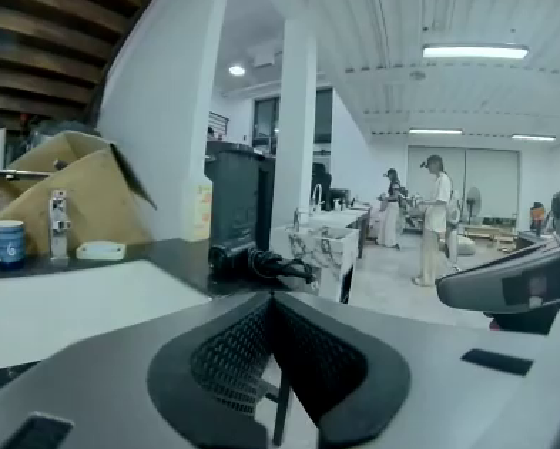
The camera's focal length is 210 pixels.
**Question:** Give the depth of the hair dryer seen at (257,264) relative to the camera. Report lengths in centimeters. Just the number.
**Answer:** 49.5

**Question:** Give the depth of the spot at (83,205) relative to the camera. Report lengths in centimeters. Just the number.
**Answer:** 44.6

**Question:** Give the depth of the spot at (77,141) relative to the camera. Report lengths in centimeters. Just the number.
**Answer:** 60.4

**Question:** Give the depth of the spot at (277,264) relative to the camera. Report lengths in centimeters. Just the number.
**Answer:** 49.4

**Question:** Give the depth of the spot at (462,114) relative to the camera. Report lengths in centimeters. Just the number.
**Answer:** 322.3

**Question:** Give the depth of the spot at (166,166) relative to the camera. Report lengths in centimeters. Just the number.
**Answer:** 107.0

